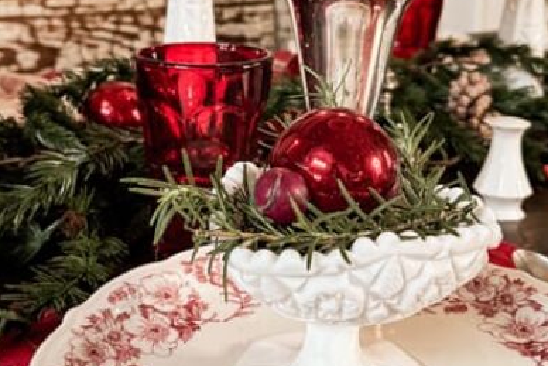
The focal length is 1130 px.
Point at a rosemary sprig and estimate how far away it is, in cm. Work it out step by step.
Location: (314, 226)
Endpoints: (153, 223), (469, 195)
Apparent span = √((469 − 153)² + (223 − 195)²) = 317 px
Real span ≈ 14.4 cm
Depth = focal length × real span / apparent span = 1130 × 14.4 / 317 = 51.3 cm
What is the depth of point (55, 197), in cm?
67.7
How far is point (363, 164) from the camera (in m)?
0.519
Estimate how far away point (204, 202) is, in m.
0.519
